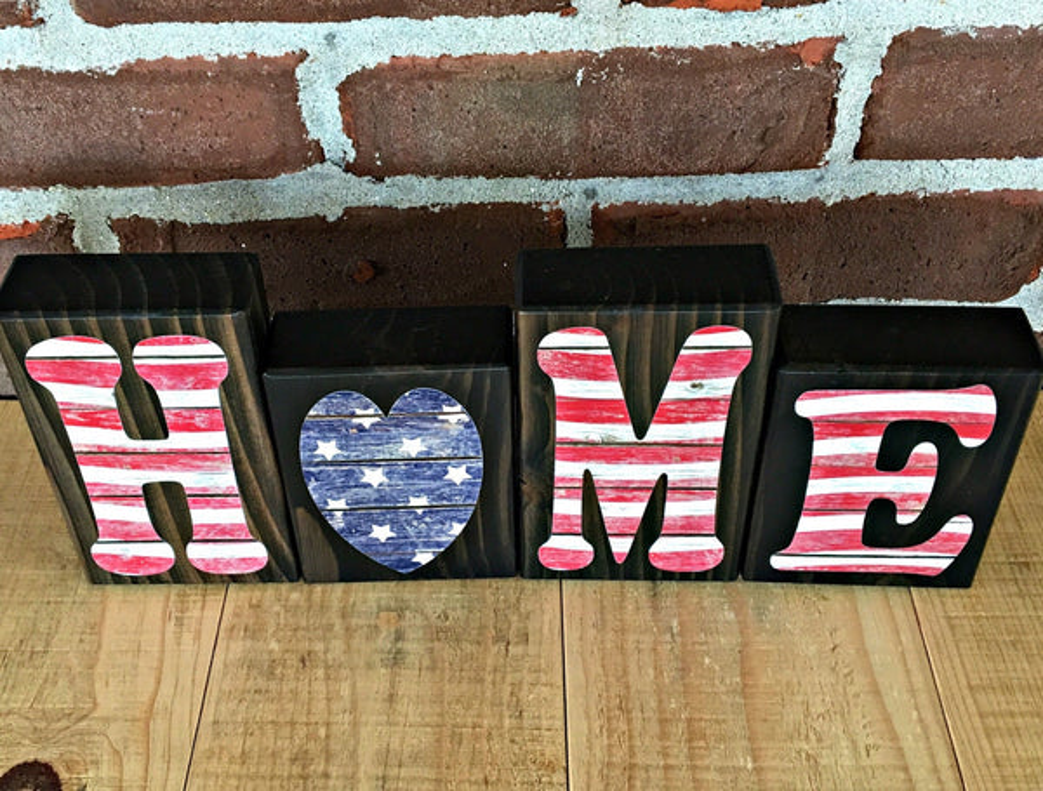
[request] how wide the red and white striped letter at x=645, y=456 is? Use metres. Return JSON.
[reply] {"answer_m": 0.062}
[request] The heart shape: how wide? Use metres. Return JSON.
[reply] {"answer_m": 0.072}
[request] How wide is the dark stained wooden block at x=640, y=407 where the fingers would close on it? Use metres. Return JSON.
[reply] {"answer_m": 0.089}
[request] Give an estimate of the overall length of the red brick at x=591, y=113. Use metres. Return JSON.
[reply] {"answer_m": 0.198}
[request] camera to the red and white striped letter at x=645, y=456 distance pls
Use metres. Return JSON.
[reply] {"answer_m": 0.612}
